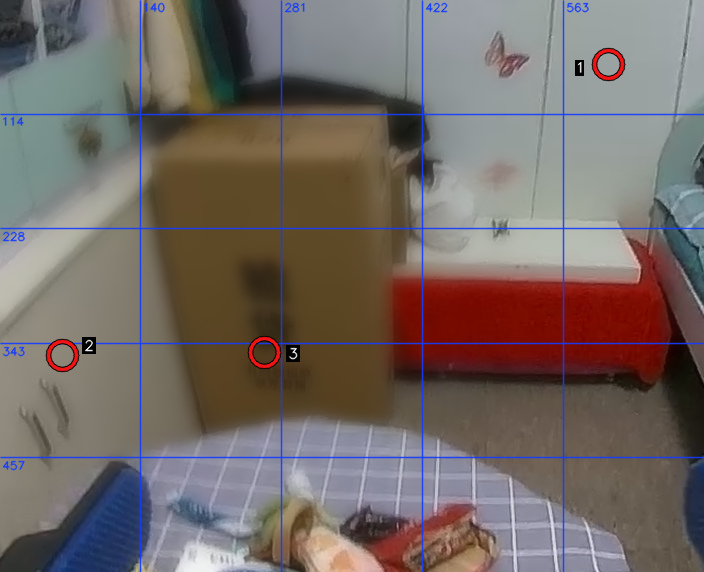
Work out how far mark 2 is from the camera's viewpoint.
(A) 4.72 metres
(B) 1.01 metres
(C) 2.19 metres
B

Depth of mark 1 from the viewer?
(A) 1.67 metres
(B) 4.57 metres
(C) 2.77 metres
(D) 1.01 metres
A

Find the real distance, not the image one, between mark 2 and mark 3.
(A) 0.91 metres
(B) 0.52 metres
B

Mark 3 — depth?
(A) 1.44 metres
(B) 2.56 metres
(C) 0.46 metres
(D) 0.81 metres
A

